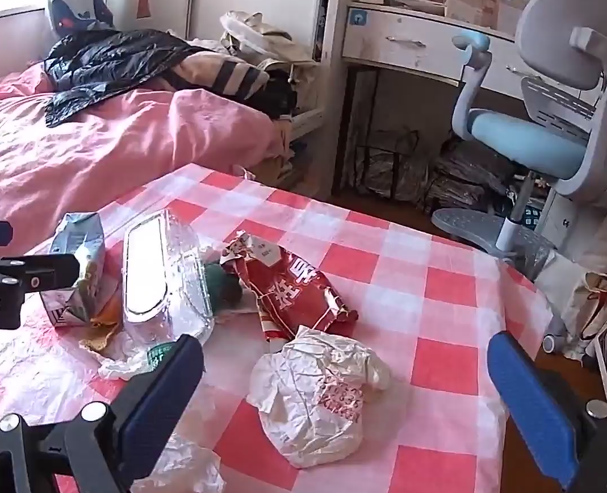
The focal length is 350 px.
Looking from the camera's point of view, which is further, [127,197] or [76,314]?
[127,197]

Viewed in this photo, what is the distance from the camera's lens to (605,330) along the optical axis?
0.546 meters

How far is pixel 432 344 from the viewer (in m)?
0.260

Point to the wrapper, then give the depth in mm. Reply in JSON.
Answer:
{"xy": [315, 399], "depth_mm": 198}

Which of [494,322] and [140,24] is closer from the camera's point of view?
[494,322]

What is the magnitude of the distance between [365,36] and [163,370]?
1144 mm

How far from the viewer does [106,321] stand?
0.802 ft

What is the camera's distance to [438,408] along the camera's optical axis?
0.212 metres

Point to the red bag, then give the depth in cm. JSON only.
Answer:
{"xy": [293, 297], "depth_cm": 27.5}

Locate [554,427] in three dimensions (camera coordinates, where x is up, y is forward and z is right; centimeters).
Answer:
(-4.3, 5.7, 5.6)

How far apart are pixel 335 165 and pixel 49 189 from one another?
0.990 meters

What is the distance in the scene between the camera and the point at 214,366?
238mm

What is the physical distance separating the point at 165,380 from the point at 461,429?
7.87 inches

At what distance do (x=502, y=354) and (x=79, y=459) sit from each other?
0.115 meters

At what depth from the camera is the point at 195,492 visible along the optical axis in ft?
0.495

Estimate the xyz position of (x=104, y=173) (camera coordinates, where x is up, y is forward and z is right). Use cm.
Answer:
(9.7, 41.7, -27.4)

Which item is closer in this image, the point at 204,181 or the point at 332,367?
the point at 332,367

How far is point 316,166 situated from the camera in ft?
3.704

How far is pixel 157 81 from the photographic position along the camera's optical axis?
662mm
